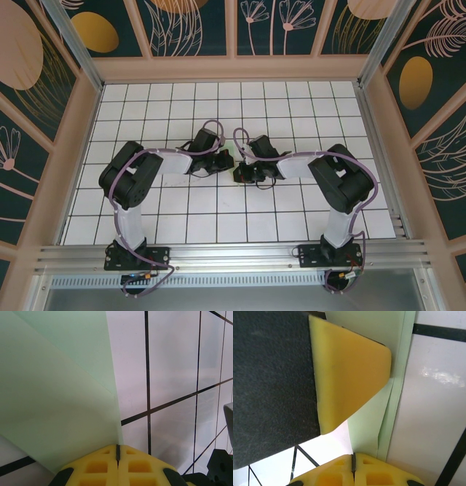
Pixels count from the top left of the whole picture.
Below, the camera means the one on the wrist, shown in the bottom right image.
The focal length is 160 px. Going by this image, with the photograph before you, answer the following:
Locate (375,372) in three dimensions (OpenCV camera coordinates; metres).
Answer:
(0.010, -0.010, 0.061)

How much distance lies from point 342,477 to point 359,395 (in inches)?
1.38

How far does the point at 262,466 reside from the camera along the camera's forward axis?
193 mm

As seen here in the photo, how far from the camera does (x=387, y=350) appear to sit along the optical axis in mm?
65

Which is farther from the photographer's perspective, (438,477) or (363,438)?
(363,438)

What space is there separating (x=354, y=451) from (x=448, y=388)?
5.9 cm

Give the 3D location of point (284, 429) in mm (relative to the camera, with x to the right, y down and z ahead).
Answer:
(-19, 9, 48)

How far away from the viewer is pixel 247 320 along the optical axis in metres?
0.036

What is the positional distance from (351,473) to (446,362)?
0.189 feet

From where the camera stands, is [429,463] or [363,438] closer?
[429,463]

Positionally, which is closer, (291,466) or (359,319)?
(359,319)

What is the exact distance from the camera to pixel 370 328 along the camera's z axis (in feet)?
0.262

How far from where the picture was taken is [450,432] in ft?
0.204

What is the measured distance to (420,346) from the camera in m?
0.066

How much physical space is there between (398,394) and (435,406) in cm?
1.7

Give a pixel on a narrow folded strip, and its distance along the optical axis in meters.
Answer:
[370, 426], 0.085 meters

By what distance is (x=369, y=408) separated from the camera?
85mm

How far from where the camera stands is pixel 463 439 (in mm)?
60
